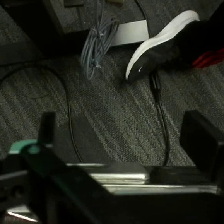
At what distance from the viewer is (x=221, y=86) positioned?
123.0cm

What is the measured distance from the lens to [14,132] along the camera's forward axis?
1.148 metres

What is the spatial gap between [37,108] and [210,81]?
0.729 meters

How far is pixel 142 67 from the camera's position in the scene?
1.152 m

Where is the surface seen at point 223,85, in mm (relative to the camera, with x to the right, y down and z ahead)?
(452, -108, 1231)

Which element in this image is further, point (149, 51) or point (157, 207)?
point (149, 51)

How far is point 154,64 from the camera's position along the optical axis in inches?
46.26

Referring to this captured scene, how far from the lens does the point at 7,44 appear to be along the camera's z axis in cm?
117.4

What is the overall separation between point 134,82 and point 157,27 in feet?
0.804

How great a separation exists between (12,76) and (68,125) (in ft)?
1.043

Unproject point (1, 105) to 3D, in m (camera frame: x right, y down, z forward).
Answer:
(-0.468, -0.027, 1.159)

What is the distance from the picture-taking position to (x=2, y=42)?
1.179 metres

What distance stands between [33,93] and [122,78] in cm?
37.9

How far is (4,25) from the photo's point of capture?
3.883ft

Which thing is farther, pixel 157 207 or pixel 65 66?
pixel 65 66

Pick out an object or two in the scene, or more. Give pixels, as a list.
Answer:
- shoe [160,44]

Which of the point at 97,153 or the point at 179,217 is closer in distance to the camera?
the point at 179,217

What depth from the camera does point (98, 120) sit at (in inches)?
46.78
